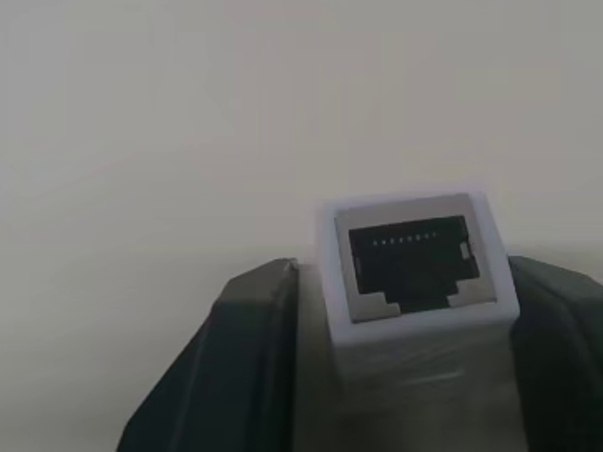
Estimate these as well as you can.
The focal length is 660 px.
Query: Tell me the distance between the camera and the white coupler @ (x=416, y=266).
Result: Roughly 8.3 centimetres.
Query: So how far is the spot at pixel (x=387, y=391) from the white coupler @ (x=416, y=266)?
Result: Roughly 1.9 centimetres.
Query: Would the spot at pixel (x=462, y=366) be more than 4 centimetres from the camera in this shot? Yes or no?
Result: Yes.
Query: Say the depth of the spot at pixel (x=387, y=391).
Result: Roughly 9.0 centimetres.
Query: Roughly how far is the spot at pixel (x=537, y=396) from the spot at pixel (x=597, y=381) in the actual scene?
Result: Roughly 1.9 centimetres.
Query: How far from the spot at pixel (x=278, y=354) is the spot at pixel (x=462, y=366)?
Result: Roughly 2.7 centimetres.
